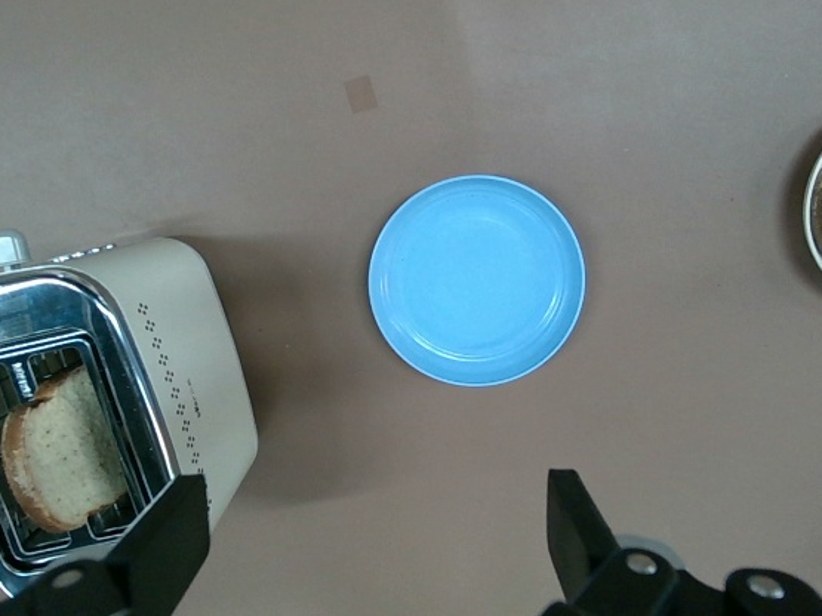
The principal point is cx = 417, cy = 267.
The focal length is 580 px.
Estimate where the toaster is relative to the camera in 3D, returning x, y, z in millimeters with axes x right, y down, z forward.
[-197, 32, 394]

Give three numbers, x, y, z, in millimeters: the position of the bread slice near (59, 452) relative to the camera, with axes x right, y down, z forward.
[-233, 121, 370]

